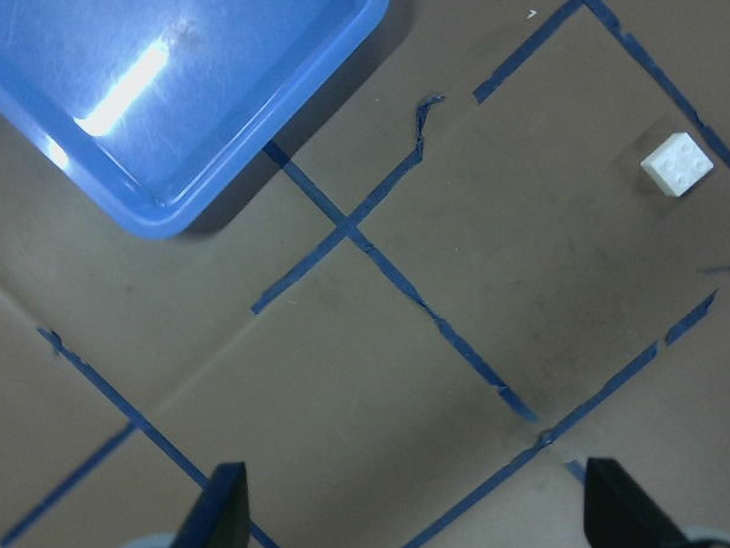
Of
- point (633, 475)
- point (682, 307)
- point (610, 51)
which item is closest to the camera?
point (610, 51)

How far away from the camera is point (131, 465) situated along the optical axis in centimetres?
47.5

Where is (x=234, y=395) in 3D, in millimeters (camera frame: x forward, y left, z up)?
(458, 107, -100)

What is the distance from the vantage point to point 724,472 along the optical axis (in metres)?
0.446

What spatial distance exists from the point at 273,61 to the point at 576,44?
21.9 centimetres

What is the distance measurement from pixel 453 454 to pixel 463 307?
124 mm

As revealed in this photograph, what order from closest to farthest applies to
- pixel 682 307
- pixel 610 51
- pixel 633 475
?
pixel 610 51, pixel 682 307, pixel 633 475

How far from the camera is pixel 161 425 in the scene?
0.467 meters

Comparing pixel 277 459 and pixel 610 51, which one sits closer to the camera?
pixel 610 51

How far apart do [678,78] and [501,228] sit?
163 millimetres

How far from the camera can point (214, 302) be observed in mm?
445

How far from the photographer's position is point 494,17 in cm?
39.3

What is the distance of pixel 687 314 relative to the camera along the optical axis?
1.390 ft

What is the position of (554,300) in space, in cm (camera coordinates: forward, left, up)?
(42.8, -14.6, -2.0)

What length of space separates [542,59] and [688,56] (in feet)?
0.340

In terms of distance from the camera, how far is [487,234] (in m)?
0.421

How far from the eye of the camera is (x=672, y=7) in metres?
0.385

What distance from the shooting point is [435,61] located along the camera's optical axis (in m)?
0.401

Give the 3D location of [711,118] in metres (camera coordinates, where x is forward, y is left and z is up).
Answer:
(0.397, -0.251, 0.112)

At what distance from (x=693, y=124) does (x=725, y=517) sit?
12.65 inches

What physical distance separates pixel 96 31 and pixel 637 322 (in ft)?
1.528

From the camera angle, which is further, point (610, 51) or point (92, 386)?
point (92, 386)

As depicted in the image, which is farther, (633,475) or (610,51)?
(633,475)
